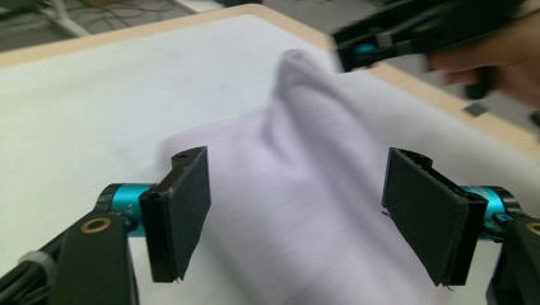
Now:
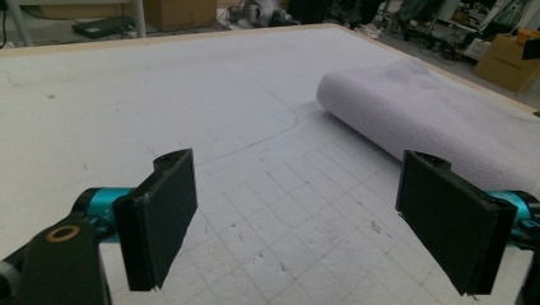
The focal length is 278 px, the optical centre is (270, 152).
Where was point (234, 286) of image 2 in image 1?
out of view
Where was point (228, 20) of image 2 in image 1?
out of view
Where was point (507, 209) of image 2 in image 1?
on the gripper
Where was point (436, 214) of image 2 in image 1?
on the gripper
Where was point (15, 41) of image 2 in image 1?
out of view
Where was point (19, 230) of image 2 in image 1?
out of view
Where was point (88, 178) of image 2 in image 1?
out of view
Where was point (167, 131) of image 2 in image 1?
out of view
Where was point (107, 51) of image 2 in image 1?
out of view
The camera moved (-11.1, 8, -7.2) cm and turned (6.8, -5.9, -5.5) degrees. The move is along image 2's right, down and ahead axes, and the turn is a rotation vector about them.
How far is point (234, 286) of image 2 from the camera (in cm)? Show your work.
Match in image 1: out of view, so can't triangulate
Estimated depth ≈ 14.2 cm
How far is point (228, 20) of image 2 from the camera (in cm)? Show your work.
Match in image 1: out of view, so can't triangulate
Estimated depth ≈ 244.3 cm
